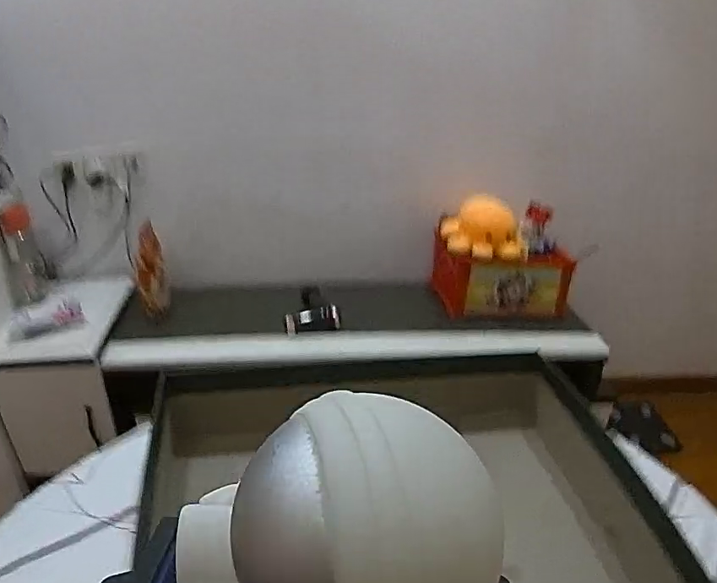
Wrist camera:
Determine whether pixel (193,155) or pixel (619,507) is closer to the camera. pixel (619,507)
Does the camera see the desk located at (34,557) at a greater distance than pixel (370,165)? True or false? false
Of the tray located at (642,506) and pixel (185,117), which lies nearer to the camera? tray located at (642,506)
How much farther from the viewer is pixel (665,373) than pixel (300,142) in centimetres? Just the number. 48.6
